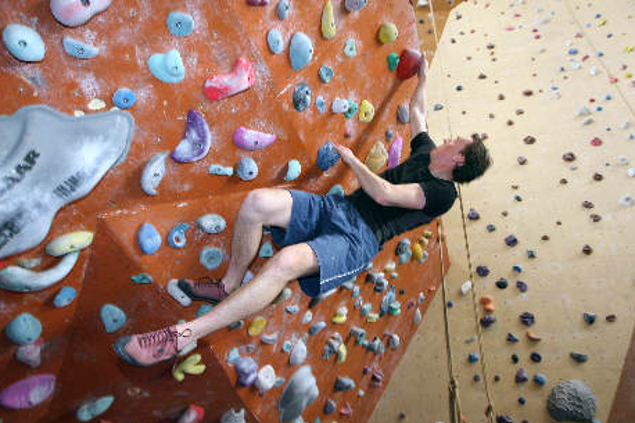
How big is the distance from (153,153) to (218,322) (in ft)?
2.07

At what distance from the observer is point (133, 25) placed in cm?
108

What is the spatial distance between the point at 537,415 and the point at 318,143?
2101mm

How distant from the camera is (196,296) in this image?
1436mm

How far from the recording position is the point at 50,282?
113cm

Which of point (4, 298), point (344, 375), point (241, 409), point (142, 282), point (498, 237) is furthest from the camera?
point (498, 237)

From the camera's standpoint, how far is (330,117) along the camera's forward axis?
5.79 feet

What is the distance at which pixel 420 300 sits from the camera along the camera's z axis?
2.70 m

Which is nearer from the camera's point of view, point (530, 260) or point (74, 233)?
point (74, 233)

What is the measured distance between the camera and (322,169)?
5.90ft

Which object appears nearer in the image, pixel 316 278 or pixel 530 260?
pixel 316 278

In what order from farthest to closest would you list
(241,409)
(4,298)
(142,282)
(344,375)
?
(344,375), (241,409), (142,282), (4,298)

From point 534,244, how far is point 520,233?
0.38 ft

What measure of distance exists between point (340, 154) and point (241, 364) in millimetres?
1025

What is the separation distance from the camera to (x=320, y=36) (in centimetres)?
158

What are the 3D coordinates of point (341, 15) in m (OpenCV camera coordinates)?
(0.11, -0.92, 1.65)

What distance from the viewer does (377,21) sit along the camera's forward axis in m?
1.84

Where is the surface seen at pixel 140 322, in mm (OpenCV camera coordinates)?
(-642, 399, 1364)

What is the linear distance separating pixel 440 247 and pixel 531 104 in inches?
62.5

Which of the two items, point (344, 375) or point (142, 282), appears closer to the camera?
point (142, 282)

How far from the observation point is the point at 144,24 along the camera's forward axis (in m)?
1.09

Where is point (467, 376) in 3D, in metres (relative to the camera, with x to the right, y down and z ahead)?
(0.99, 1.07, 2.45)

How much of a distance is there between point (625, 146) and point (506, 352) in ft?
5.72
